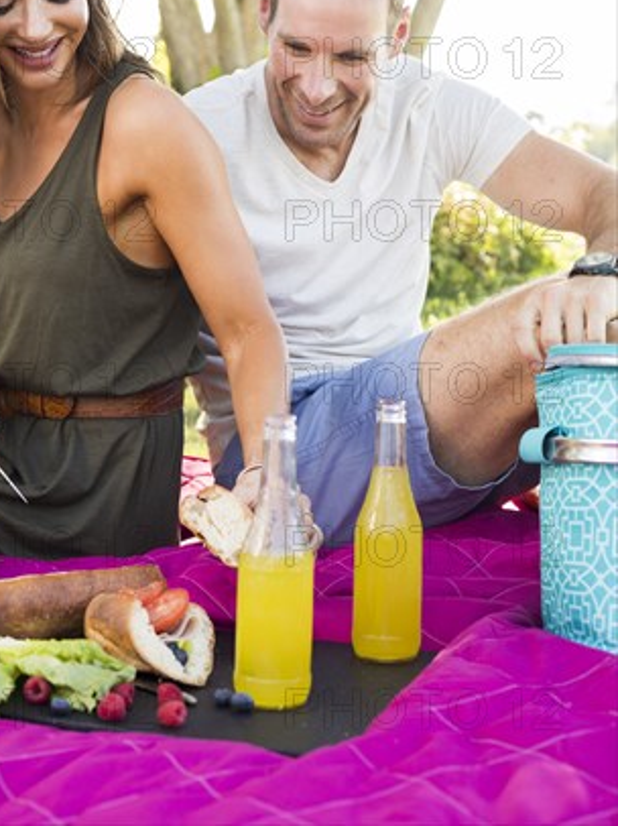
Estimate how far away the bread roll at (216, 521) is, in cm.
235.4
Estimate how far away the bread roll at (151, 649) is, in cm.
212.9
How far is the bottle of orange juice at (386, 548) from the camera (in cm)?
229.3
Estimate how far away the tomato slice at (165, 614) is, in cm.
220.1
